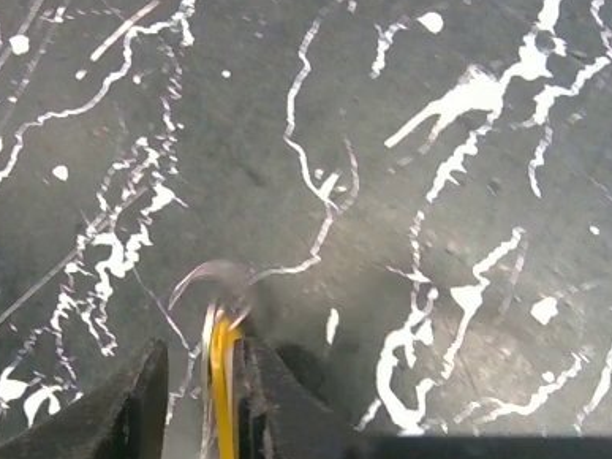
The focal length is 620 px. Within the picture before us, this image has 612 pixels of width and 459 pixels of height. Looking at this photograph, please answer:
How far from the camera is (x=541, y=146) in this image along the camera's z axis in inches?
7.36

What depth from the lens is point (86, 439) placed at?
81 mm

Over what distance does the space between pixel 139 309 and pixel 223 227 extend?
3.7cm

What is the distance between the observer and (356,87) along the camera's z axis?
0.195m

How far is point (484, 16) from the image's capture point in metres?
0.194

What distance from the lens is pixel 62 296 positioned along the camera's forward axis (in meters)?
0.195

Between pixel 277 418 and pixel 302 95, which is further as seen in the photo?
pixel 302 95

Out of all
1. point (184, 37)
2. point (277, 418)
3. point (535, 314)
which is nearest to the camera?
point (277, 418)

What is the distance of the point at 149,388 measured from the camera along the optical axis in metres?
0.114

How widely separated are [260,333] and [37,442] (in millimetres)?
111

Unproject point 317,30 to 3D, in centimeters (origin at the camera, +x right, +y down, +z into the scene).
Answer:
(0.3, -6.1, 19.8)

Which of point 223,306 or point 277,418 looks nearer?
point 277,418

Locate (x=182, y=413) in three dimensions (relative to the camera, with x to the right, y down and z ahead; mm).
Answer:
(-38, 57, 186)

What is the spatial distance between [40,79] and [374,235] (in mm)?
123

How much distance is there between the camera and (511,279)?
0.599ft

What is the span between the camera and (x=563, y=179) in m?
0.185
